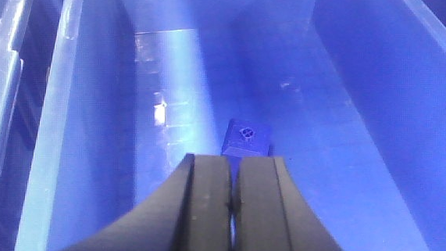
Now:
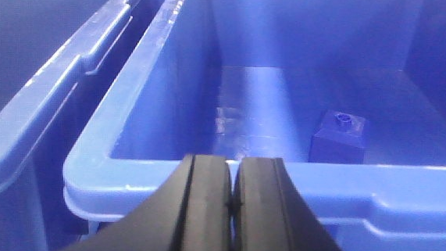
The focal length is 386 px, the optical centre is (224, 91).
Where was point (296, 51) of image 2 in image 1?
[208, 12]
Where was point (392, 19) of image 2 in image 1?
out of view
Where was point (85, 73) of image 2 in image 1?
out of view
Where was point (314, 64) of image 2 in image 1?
[227, 22]
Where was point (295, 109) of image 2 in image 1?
[211, 86]
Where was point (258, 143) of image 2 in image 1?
[178, 135]
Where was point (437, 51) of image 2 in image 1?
[337, 15]
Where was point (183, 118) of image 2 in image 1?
[100, 154]
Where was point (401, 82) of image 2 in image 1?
[308, 36]
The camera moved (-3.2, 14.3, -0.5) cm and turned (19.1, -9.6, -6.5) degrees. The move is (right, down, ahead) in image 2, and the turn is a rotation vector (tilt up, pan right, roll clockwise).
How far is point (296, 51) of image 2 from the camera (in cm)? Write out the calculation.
Same point in image 1: (208, 12)
Lens distortion: small
Corrected for the turn = (208, 12) rotated by (-19.1, 9.6, 6.5) degrees = (275, 144)
Shift in y = 144 - 51 = 93 px
Pixels from centre = 144 - 91 = 53 px
Depth = (focal length * move down - pixels from centre * move ahead) / shift = (386 * 14.3 - 53 * (-0.5)) / 93 = (5519.8 - (-26.5)) / 93 = 5546.3 / 93 = 59.6 cm
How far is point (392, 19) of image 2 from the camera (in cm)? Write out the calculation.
Same point in image 1: out of view, so can't triangulate
Depth by eye ~ 56.5 cm
